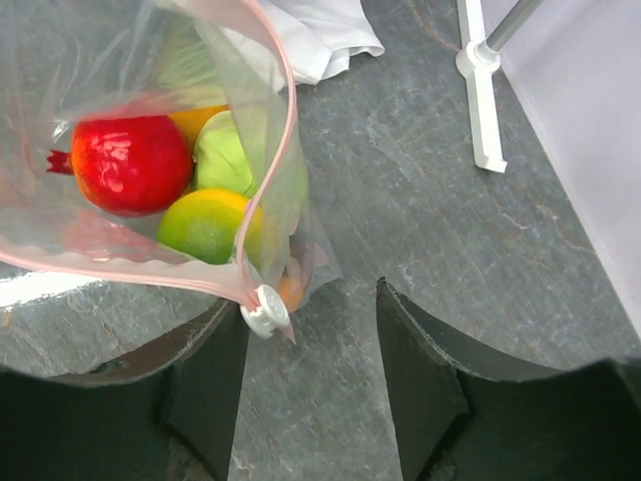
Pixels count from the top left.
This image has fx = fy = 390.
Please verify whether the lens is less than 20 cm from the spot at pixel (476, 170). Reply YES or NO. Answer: NO
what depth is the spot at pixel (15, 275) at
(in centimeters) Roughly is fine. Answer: Depth: 32 cm.
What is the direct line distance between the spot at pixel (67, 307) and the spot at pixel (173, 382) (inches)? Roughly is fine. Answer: Looks like 12 in.
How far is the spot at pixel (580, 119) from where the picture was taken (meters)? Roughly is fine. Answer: It's roughly 0.53 m from the lens.
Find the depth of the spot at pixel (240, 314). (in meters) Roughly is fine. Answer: Close to 0.13 m.
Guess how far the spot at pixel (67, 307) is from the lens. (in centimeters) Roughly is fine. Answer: Roughly 32 cm from the viewpoint.
